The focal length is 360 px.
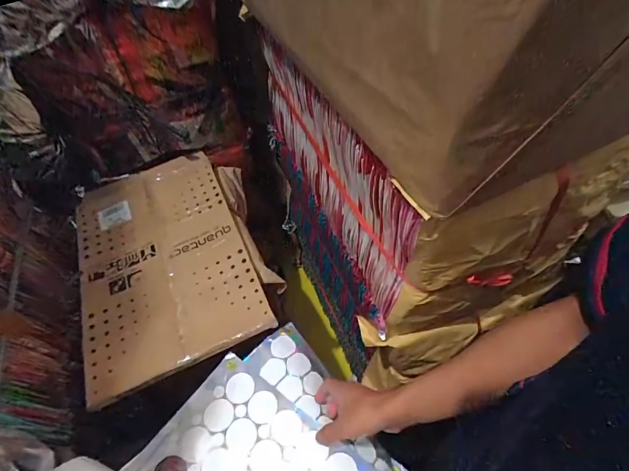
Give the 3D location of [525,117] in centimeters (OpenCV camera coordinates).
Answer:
(17.1, -9.6, 29.0)

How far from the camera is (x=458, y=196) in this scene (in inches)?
13.76

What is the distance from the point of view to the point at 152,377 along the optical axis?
1.976 ft

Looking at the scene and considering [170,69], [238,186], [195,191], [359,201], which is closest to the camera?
[359,201]

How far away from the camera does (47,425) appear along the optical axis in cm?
56.6

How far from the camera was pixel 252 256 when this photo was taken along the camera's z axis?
0.742m

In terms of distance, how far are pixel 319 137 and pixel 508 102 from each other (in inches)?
17.40

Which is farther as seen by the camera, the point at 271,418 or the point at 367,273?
the point at 367,273

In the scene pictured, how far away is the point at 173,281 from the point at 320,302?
883 millimetres

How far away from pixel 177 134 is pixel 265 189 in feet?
1.415

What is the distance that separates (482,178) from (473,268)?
19.6cm

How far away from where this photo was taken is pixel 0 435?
48.4 centimetres

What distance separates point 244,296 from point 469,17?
1.833 ft

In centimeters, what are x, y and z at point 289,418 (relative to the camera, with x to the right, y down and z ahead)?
(-4.1, 29.9, 58.2)

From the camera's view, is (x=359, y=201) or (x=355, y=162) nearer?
(x=355, y=162)

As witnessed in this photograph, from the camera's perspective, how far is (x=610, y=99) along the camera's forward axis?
32.1 centimetres

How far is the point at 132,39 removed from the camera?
68.2 centimetres

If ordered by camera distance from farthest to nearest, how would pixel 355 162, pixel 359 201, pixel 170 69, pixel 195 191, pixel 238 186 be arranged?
pixel 238 186 > pixel 195 191 > pixel 170 69 > pixel 359 201 > pixel 355 162

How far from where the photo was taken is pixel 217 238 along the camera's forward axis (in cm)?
76.4

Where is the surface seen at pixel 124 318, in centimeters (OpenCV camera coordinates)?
(-35.9, 15.6, 67.2)

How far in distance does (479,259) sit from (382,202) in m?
0.148

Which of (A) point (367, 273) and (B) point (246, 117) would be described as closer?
(A) point (367, 273)

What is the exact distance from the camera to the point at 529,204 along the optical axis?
1.399 ft
